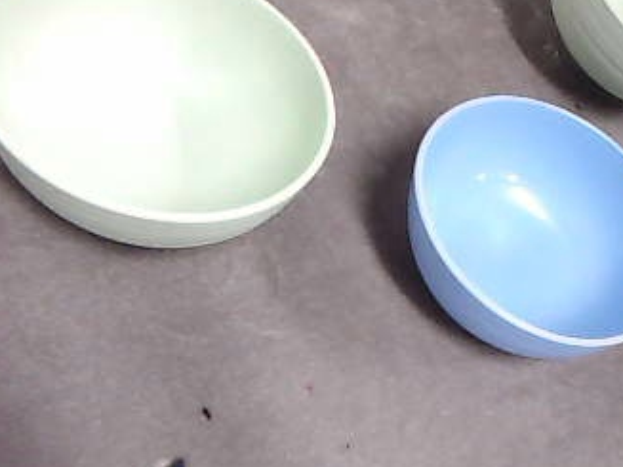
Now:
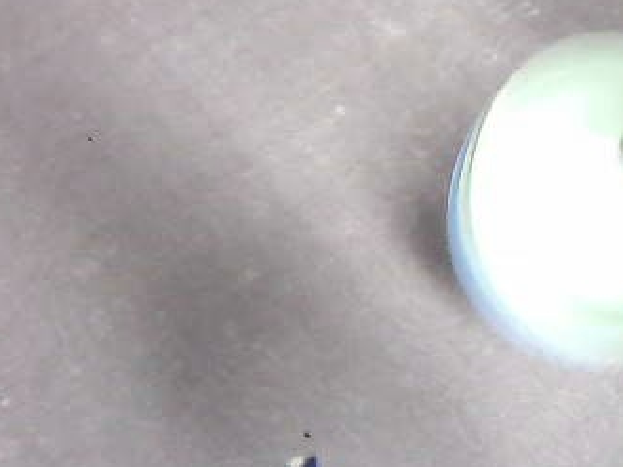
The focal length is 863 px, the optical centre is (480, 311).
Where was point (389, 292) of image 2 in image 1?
[379, 92]
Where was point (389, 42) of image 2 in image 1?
out of view
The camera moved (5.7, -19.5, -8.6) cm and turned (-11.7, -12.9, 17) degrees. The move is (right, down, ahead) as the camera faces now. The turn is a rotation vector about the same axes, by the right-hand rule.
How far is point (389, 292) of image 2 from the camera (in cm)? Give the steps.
In image 1: (379, 92)
Lens distortion: small
Without the rotation = (379, 92) rotated by (11.7, 12.9, -17) degrees = (481, -90)
Disparity in y = -90 − 292 = -382 px
Pixels from centre = -90 − 311 = -401 px
Depth = (focal length × move down − pixels from centre × move ahead) ÷ disparity = (863 × (-19.5) − (-401) × (-8.6)) ÷ (-382) = (-16828.5 − 3448.6) ÷ (-382) = -20277.1 ÷ (-382) = 53.1 cm
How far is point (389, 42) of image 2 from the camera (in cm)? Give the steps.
In image 1: out of view, so can't triangulate
Depth by eye ≈ 60.4 cm
